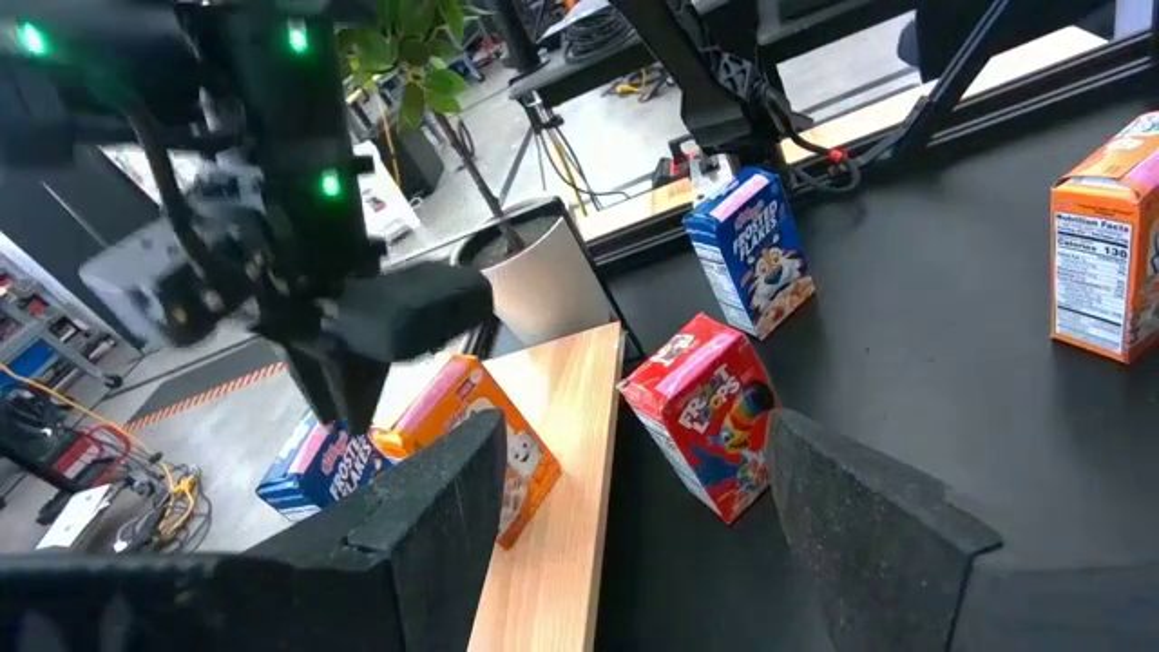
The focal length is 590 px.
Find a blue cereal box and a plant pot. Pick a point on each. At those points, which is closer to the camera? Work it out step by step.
Blue cereal box: at (743, 227), depth ≈ 45.3 cm
Plant pot: at (553, 305), depth ≈ 55.8 cm
Depths: 45.3 < 55.8
Closer to the camera: blue cereal box
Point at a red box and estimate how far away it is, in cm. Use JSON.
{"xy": [698, 392], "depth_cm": 33.8}
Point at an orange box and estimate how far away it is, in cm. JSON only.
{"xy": [1105, 198], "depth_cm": 29.4}
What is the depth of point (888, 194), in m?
0.568
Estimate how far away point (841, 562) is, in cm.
8.1
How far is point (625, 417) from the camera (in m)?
0.511
